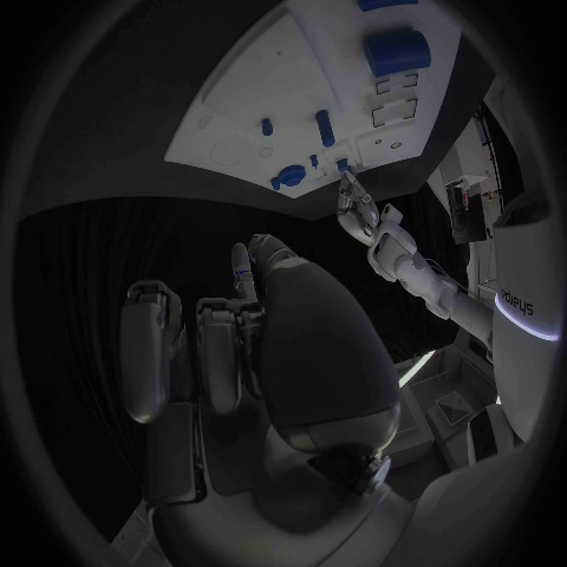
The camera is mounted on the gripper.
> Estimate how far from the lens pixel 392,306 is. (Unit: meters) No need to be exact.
Estimated at 1.01 meters.
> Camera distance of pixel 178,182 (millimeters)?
It's roughly 251 millimeters from the lens.
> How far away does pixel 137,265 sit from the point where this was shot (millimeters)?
It's roughly 592 millimeters from the lens.
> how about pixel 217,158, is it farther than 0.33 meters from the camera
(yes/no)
no
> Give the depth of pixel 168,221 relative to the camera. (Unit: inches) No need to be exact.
About 24 inches.
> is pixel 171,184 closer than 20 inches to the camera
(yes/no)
yes
